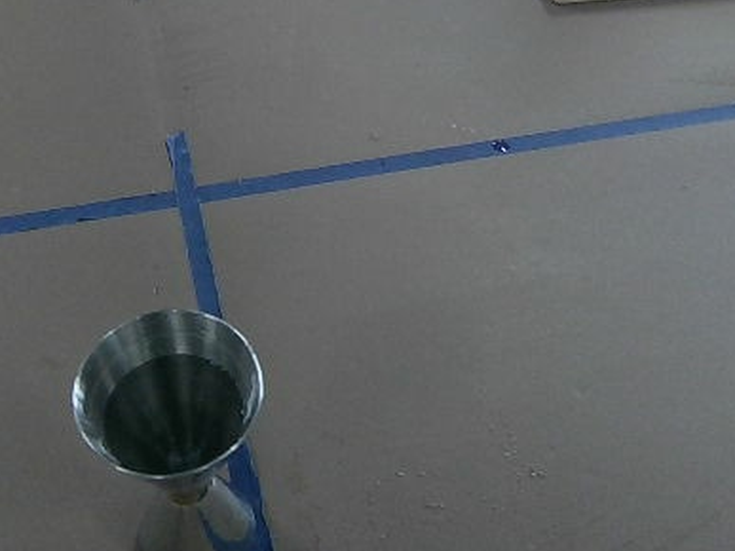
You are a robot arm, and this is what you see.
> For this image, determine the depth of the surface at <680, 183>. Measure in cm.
44.0cm
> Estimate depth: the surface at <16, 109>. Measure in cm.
43.1cm
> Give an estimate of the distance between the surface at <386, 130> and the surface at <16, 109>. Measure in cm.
18.4cm
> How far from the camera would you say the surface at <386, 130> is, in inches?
17.5in
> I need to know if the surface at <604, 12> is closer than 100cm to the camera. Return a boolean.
true
